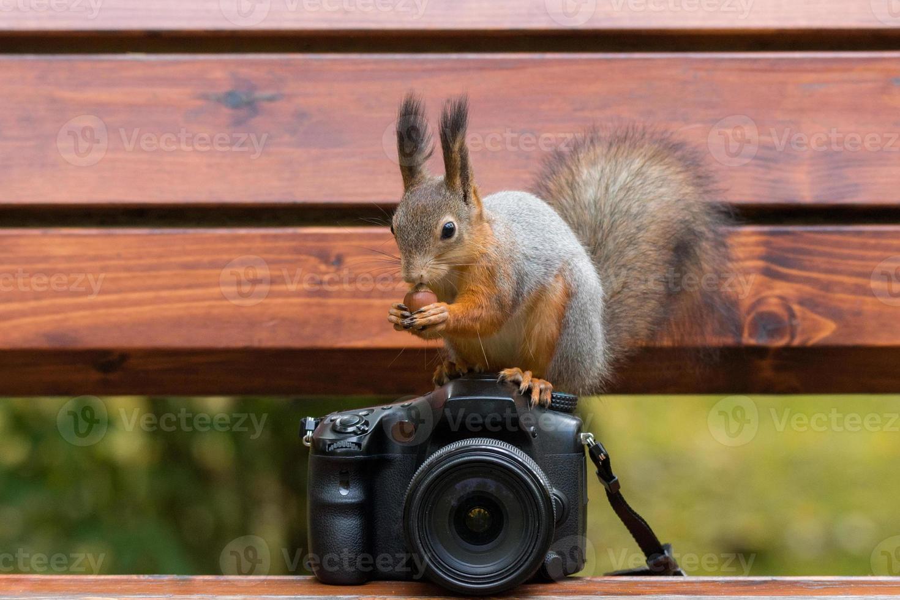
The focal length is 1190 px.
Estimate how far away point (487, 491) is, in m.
0.58
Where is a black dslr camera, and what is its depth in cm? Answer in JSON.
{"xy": [447, 490], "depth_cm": 57.7}
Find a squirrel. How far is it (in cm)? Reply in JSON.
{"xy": [558, 255], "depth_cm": 62.8}
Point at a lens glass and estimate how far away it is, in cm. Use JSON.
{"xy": [480, 520], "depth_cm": 59.0}
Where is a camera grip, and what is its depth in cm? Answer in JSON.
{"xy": [339, 519], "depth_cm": 59.9}
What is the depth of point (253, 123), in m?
0.73
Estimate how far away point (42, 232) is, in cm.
73.3
